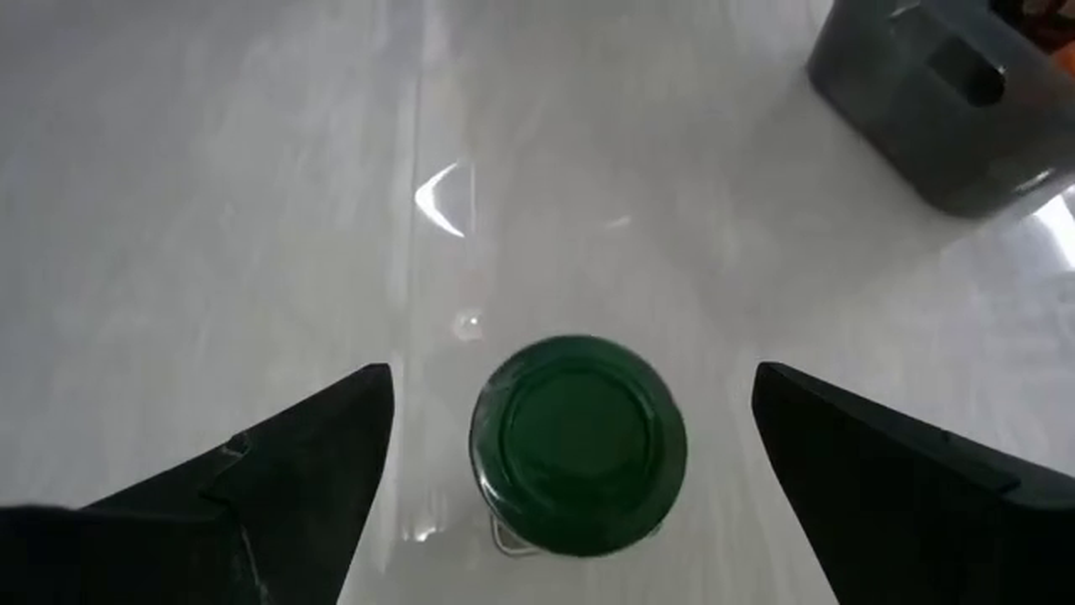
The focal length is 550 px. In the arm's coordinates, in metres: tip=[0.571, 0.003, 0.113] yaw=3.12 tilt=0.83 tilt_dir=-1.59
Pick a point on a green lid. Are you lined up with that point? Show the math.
Green lid: at (576, 422)
Going straight down, the gripper lands at: (587, 398)
Gap right in the image ≈ -0.003 m
Gap up in the image ≈ -0.005 m
Image right, in the arm's axes = (cos(yaw), sin(yaw)) = (cos(3.12), sin(3.12)) = (-1.000, 0.022)
Image up, in the arm's axes = (-sin(yaw), cos(yaw)) = (-0.022, -1.000)
Move = gap right × image right + gap up × image up = -0.003 × (-1.000, 0.022) + (-0.005) × (-0.022, -1.000) = (0.003, 0.005) m
New position = tip + move = (0.571, 0.003) + (0.003, 0.005) = (0.574, 0.008) m
Length of the move = √(0.003² + 0.005²) = 0.006 m
Lined up (within 0.02 m)? 0.006 < 0.02, so yes
